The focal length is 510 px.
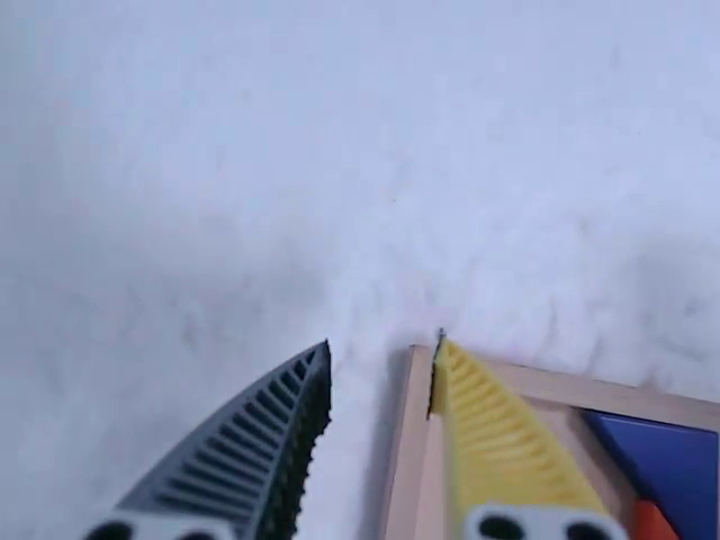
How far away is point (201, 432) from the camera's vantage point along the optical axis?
0.306 feet

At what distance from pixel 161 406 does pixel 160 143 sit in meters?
0.078

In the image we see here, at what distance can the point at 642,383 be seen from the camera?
0.547 feet

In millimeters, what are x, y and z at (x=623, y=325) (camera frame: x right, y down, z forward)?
(90, 20, 168)

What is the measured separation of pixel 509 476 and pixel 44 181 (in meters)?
0.145

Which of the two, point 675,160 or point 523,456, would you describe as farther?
point 675,160

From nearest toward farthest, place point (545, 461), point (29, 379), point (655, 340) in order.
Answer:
point (545, 461) → point (29, 379) → point (655, 340)

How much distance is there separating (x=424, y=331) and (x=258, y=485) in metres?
0.086

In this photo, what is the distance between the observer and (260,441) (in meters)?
0.094

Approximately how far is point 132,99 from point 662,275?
0.591 feet

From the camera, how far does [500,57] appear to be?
17.4 centimetres

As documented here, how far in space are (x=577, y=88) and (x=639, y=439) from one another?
0.116 metres

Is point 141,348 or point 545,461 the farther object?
point 141,348

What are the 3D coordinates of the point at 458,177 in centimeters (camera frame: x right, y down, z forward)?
(3.6, -2.8, 16.7)

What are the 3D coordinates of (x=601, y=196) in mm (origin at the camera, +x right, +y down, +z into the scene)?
(85, -23, 173)

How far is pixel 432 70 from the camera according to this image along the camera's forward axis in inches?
6.71

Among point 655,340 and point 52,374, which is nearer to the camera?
point 52,374

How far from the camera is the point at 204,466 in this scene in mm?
85

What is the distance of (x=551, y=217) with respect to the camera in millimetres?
170

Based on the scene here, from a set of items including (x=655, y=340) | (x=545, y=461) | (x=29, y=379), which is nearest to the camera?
(x=545, y=461)

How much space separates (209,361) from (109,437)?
33mm

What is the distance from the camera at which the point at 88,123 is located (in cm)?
15.4

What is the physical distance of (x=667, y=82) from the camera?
18.2 cm
